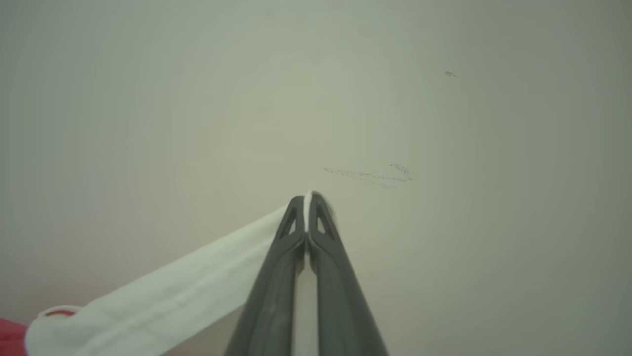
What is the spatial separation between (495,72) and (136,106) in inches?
18.52

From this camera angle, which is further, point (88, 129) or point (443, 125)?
point (88, 129)

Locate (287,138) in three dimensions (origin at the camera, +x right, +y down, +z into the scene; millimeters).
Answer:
(-42, -78, 317)

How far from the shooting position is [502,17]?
281 millimetres

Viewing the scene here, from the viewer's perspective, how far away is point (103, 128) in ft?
1.09

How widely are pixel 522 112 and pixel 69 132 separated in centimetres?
62.4

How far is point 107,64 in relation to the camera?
324 mm

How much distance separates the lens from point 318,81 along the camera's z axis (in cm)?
30.5

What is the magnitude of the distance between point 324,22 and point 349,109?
0.365 ft

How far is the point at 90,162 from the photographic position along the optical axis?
1.110 feet

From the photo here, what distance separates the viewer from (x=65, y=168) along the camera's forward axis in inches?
13.51

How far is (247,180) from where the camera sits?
0.33 meters

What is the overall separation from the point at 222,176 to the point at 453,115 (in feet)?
1.01

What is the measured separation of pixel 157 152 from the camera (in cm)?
31.6

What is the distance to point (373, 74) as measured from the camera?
0.30m

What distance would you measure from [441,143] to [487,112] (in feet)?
0.21

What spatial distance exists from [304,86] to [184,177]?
0.20 metres

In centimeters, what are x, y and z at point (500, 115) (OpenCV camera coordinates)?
(22.4, -10.1, 29.2)

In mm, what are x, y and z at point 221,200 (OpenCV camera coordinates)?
(-135, 4, 336)
